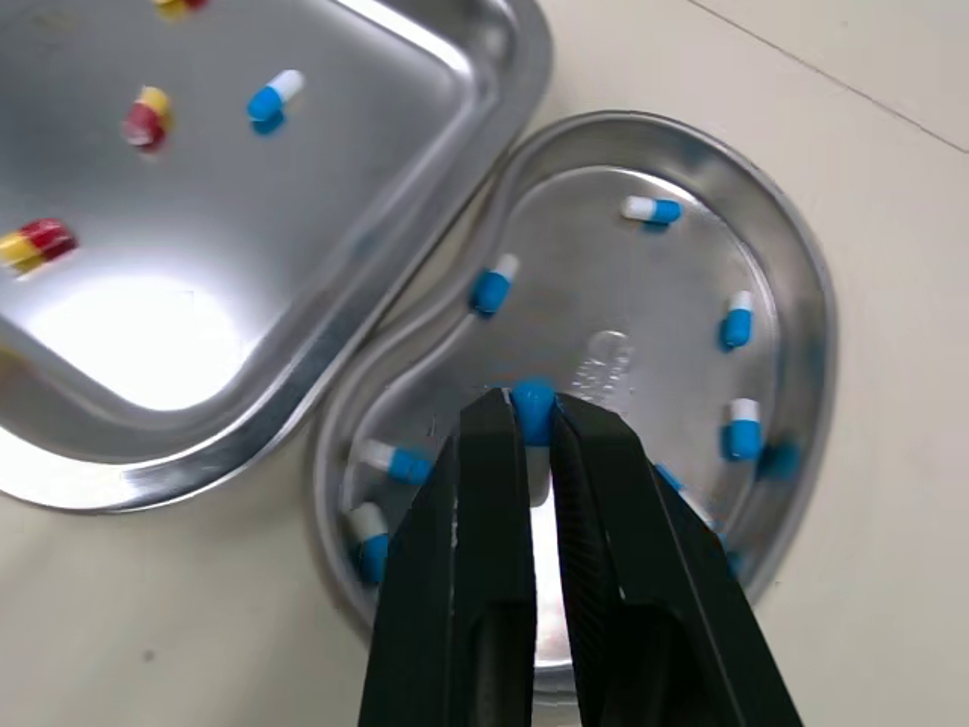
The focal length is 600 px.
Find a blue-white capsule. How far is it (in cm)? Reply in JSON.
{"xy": [651, 211], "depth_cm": 19.9}
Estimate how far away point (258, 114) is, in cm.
19.1
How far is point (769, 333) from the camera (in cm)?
18.8
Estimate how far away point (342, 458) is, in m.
0.150
